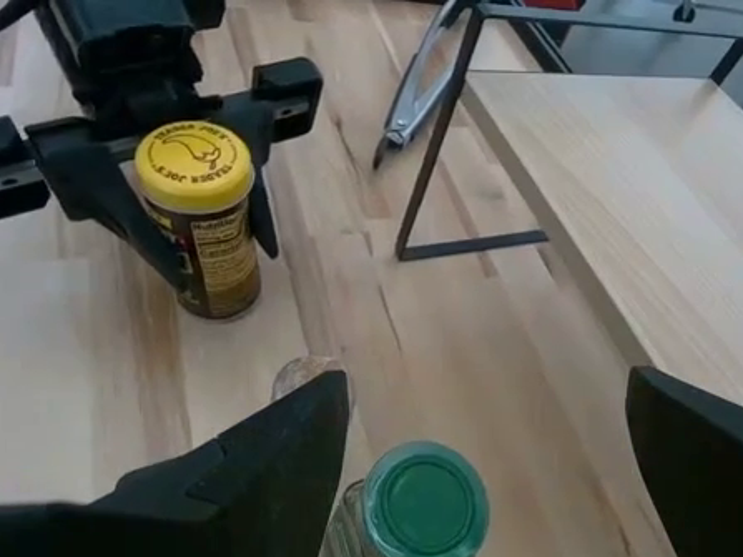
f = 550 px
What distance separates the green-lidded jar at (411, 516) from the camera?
0.178 meters
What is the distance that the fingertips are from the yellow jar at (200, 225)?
0.195 meters
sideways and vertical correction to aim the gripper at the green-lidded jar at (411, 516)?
0.021 meters to the left and 0.073 meters down
